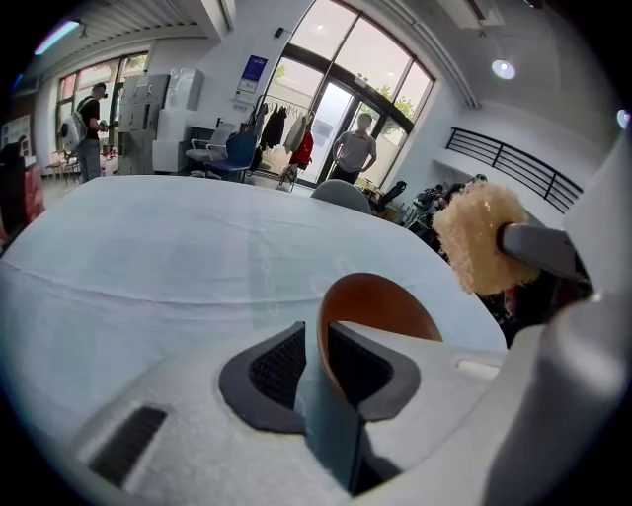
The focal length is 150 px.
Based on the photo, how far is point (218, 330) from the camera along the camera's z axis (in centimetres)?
9.7

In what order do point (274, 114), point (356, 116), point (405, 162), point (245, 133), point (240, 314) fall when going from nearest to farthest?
point (240, 314), point (245, 133), point (274, 114), point (356, 116), point (405, 162)

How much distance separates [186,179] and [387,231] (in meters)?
0.579

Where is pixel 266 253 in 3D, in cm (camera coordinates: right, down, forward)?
(-6.4, 0.7, 18.5)

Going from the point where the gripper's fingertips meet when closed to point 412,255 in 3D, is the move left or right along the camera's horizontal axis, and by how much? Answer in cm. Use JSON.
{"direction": "right", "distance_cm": 27.8}

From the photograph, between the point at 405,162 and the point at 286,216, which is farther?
the point at 405,162

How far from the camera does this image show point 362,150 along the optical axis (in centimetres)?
179.1

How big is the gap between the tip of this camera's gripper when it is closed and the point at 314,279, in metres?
0.075

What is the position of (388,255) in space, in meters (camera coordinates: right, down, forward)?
(0.166, 0.017, 0.324)

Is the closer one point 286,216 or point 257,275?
point 257,275

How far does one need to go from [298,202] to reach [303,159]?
8.737 ft

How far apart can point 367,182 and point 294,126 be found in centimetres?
203.7

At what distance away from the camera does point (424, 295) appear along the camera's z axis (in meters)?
0.248

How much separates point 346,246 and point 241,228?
0.183 meters

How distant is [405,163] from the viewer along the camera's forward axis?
10.881ft

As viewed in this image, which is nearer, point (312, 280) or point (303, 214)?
point (312, 280)

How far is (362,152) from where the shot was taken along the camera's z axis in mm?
1812

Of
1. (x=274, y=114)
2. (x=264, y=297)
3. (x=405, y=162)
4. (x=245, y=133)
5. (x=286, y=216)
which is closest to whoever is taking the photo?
(x=264, y=297)

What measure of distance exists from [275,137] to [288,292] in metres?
2.964

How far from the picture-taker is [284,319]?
12.8cm

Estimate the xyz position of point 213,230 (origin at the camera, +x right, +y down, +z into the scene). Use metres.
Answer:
(-0.139, -0.024, 0.178)

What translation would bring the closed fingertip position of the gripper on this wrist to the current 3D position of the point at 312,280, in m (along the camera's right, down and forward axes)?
(-0.013, -0.014, 0.070)

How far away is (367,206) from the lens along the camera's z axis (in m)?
0.578

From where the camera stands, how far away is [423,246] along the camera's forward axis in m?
0.546

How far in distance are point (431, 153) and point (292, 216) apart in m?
5.196

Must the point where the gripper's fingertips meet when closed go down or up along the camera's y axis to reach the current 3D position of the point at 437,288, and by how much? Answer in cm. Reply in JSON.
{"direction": "down", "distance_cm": 4.6}

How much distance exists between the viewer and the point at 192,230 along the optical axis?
6.37 inches
